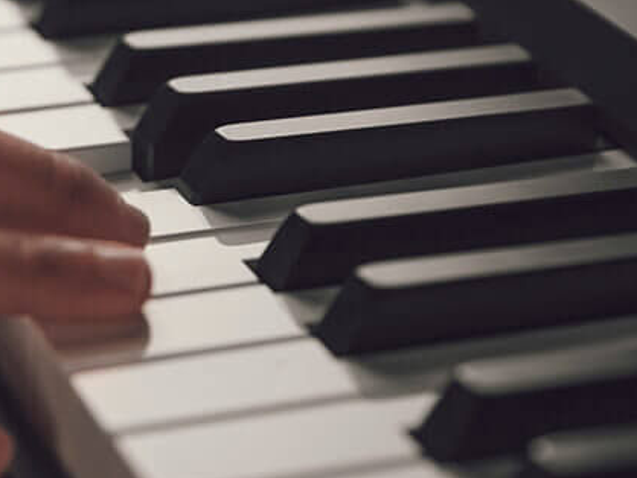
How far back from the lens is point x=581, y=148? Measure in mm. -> 485
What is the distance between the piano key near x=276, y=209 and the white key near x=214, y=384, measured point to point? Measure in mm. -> 60
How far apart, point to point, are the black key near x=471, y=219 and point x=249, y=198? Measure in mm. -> 46
